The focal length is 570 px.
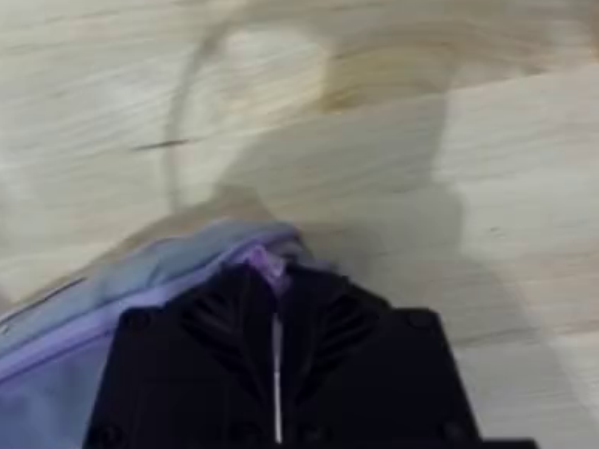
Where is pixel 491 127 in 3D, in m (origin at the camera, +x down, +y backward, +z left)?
(-0.048, -0.289, -0.096)

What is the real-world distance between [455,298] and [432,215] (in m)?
0.047

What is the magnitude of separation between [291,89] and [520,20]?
4.50 inches

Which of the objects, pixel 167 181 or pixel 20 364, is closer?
pixel 20 364

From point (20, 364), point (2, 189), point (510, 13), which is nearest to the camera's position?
point (20, 364)

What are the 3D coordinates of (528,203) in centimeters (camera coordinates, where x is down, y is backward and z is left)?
(-1.1, -29.5, -11.7)

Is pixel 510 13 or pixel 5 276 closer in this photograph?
pixel 510 13

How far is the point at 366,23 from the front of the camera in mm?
281

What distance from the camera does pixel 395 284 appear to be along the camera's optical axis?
0.305m

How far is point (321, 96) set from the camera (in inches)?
11.31

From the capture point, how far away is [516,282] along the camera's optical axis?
11.94 inches

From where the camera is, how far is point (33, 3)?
0.282 m

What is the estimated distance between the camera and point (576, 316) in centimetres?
30.6

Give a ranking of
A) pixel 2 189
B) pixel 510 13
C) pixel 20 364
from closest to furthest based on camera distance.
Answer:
1. pixel 20 364
2. pixel 510 13
3. pixel 2 189

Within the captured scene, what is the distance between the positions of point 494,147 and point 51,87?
22.8cm

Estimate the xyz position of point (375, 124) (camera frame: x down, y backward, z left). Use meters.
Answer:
(-0.050, -0.289, -0.038)

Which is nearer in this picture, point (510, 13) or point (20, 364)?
point (20, 364)

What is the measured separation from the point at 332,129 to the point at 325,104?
0.013m

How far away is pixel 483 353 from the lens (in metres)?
0.311

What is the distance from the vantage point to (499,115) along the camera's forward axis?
28.7cm

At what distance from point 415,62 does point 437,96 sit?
0.020 meters

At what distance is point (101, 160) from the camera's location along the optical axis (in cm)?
29.6

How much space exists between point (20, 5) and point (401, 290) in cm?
24.5
